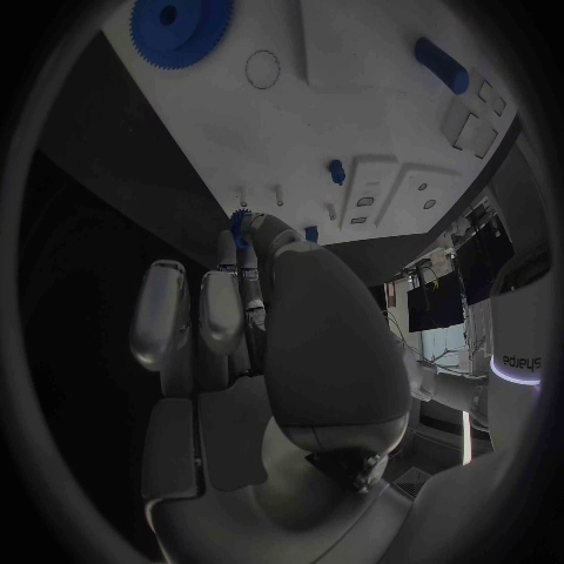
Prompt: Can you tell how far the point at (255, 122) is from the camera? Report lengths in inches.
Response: 4.0 in

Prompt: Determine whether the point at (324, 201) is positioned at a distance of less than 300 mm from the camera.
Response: yep

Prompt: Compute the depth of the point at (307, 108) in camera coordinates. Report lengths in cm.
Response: 9.4 cm

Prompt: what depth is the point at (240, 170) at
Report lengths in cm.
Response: 14.3 cm

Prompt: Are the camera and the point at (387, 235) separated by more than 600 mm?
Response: nope

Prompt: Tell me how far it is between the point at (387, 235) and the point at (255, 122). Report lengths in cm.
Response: 28.4 cm

